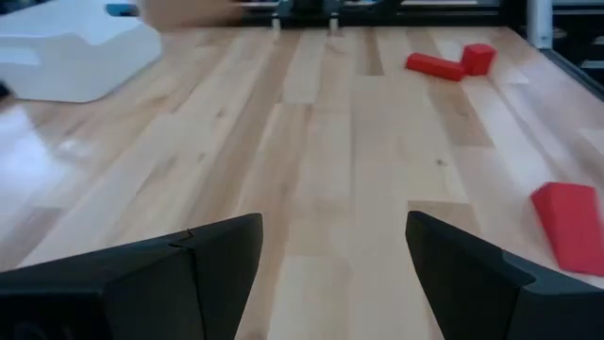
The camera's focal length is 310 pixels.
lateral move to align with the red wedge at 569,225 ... 16.2 centimeters to the right
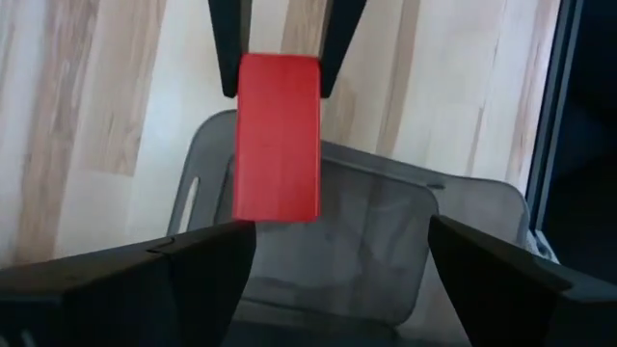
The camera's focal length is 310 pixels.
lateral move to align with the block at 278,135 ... 2.2 centimeters to the left
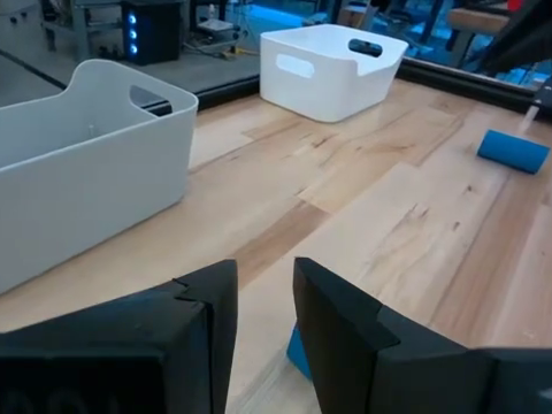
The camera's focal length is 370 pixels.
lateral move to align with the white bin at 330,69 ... 10.4 centimeters to the right
